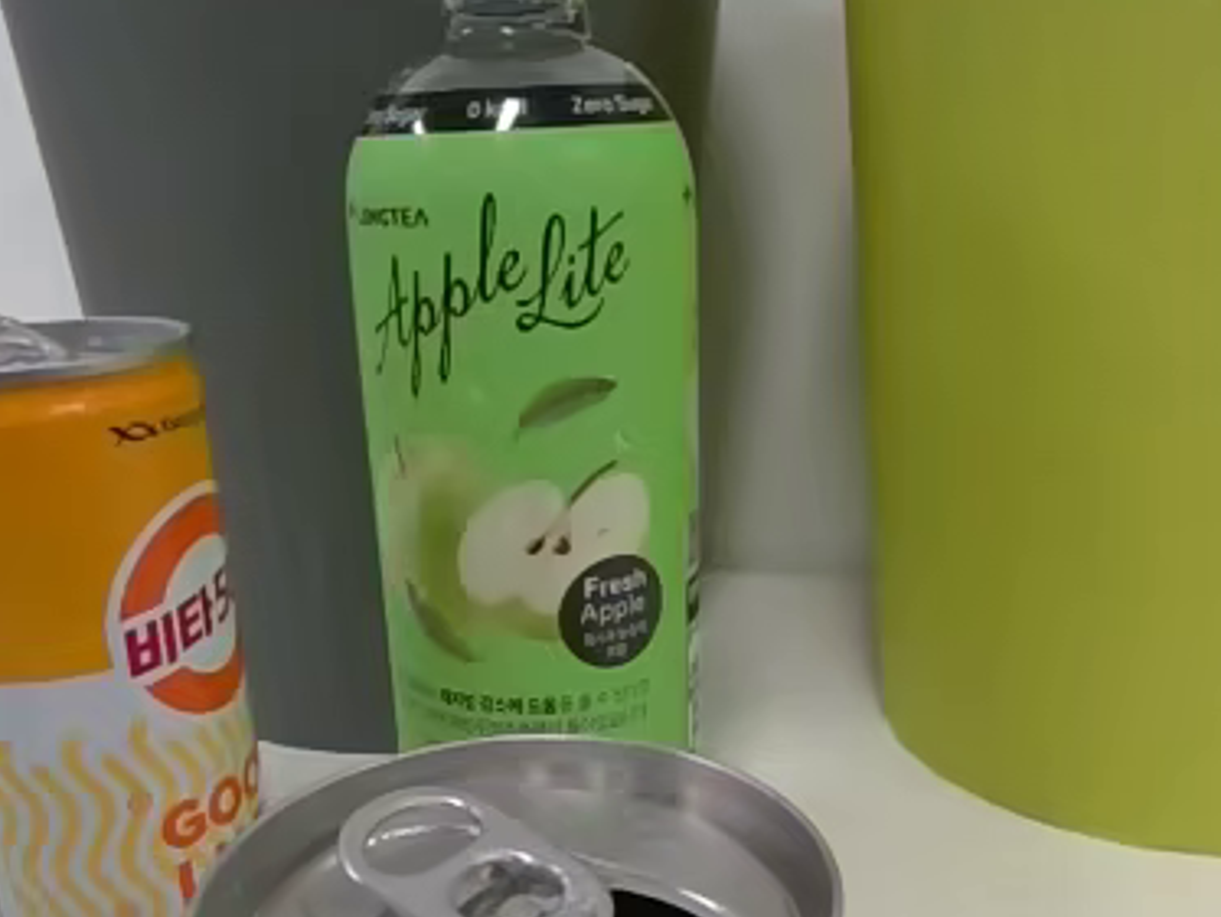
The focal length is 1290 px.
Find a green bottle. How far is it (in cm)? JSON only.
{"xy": [523, 239], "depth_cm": 20.6}
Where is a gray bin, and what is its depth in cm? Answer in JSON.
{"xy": [197, 24], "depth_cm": 26.8}
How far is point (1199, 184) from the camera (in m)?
0.236
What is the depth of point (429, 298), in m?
0.213
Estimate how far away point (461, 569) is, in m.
0.230
